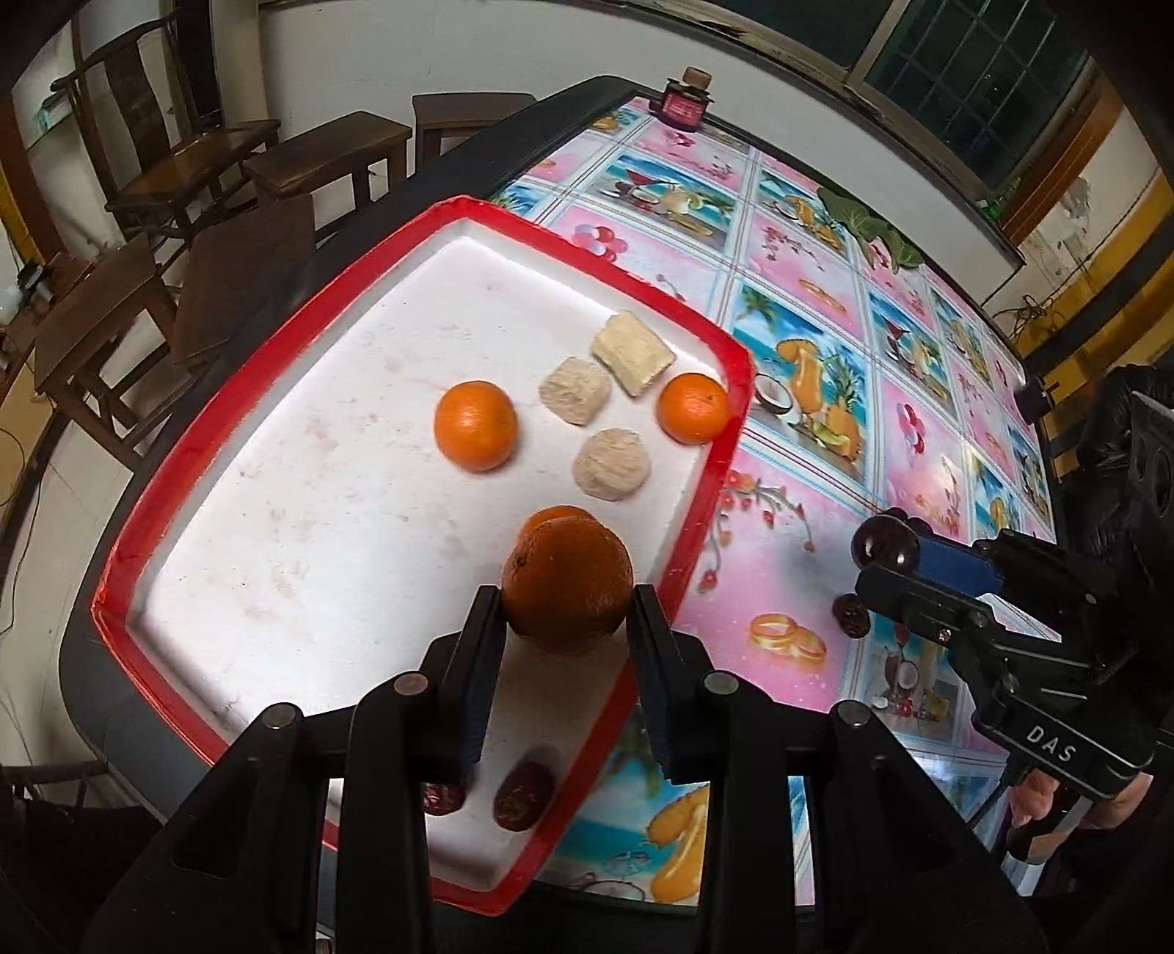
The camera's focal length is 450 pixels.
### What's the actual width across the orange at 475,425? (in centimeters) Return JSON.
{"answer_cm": 3}

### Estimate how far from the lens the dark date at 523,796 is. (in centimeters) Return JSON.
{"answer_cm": 13}

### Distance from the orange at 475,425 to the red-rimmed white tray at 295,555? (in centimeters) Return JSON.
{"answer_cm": 9}

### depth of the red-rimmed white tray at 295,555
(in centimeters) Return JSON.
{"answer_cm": 16}

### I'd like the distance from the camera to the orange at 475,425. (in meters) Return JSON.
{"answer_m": 0.17}

